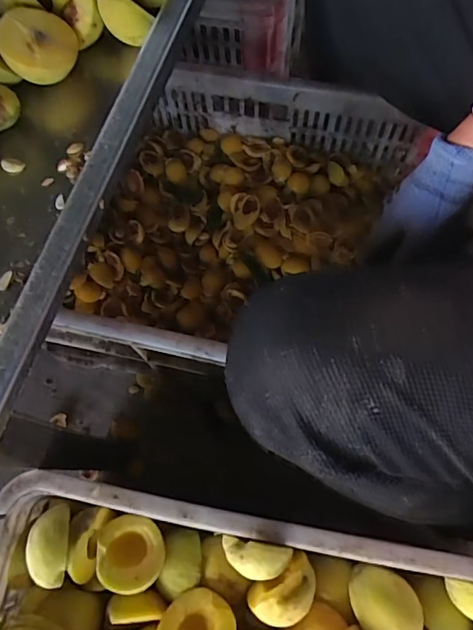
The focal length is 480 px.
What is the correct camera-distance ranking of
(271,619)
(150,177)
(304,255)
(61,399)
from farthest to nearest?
1. (61,399)
2. (150,177)
3. (304,255)
4. (271,619)

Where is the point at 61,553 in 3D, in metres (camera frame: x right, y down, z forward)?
(-0.150, 0.203, 0.413)

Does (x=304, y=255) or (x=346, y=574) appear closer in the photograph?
(x=346, y=574)

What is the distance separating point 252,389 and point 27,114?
1.117ft

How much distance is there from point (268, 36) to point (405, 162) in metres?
0.261

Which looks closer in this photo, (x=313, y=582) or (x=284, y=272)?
(x=313, y=582)

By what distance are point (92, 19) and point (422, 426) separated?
1.398ft

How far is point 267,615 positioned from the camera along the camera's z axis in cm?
40.1

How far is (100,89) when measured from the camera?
461mm

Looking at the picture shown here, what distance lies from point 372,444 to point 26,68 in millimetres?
400

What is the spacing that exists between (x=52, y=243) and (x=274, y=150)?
41.6 cm

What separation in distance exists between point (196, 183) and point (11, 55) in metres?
0.308

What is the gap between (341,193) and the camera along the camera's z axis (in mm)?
646

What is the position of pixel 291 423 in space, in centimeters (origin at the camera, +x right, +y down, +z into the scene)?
(3.4, 6.7, 29.8)

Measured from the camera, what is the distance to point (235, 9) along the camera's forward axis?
616mm

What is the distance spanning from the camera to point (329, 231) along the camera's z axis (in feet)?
1.950

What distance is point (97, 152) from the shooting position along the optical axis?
1.116 feet

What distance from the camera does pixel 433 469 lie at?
0.300 metres

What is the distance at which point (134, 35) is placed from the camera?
1.359ft

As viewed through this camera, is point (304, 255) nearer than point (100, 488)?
No

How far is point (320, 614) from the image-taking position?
1.387 feet

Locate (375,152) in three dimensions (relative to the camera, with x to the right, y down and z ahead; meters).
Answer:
(0.192, -0.224, 0.656)

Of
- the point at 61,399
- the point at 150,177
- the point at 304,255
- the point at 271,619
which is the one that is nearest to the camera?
the point at 271,619
